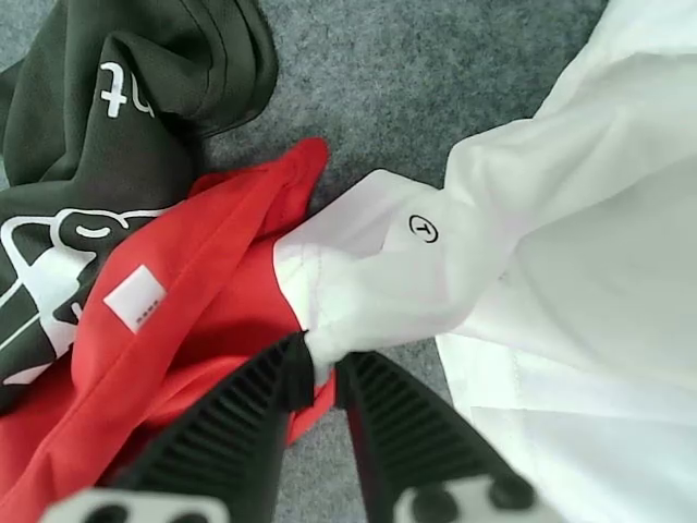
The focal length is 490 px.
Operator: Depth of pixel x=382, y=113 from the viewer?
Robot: around 7.7in
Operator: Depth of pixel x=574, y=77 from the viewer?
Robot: around 6.6in
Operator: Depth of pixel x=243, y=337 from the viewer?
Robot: around 7.6in
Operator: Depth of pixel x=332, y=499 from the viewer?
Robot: around 8.6in
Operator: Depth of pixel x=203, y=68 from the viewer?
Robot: around 7.5in
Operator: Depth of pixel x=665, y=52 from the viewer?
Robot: around 5.9in
